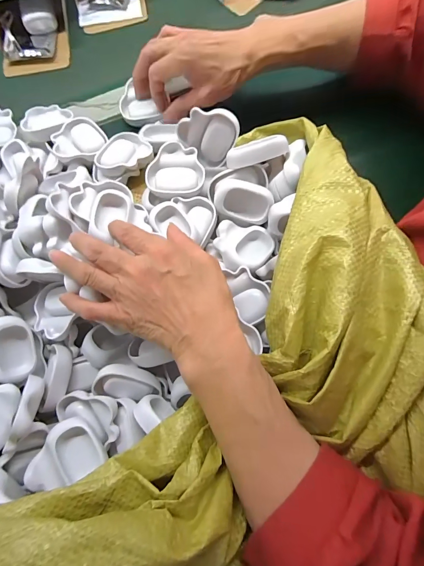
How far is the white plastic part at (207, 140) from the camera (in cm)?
33.5
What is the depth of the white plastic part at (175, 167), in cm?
34.7
